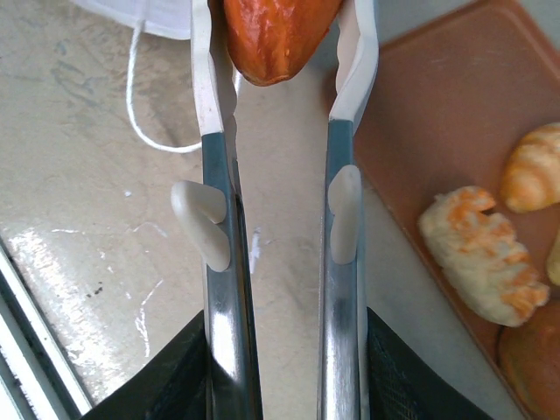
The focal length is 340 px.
Q: A tray lid slides in from the camera's right side. Which is hidden first: the orange-brown pastry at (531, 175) or the orange-brown loaf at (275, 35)?
A: the orange-brown pastry
Q: From the camera's view, would pushing the orange-brown loaf on its right side make it slide toward the orange-brown pastry?
A: no
Q: Suppose a person claims the orange-brown loaf is closer to the lens than the orange-brown pastry. Is that person right or wrong?
A: right
Q: In a depth image where larger numbers mean farther from the camera, which would have the larger value, the orange-brown pastry or the orange-brown loaf?
A: the orange-brown pastry
